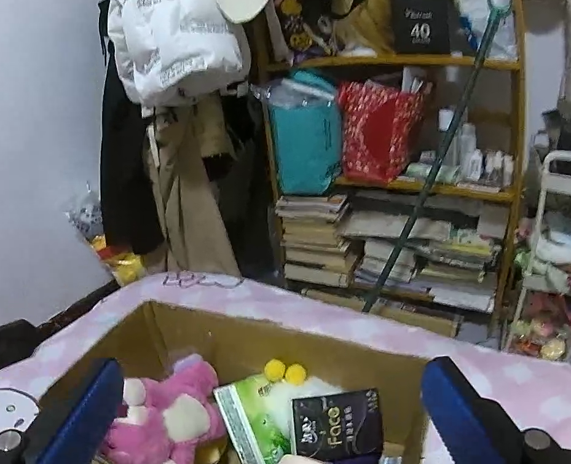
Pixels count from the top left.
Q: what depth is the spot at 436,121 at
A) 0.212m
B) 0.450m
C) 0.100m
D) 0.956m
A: D)
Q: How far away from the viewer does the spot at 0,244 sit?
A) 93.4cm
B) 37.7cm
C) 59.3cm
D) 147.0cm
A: A)
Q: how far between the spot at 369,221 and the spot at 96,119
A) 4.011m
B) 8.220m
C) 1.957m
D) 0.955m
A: D)
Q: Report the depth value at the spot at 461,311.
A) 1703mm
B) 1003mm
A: B)
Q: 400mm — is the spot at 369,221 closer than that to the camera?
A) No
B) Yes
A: A)
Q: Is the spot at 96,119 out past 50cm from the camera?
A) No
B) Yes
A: B)
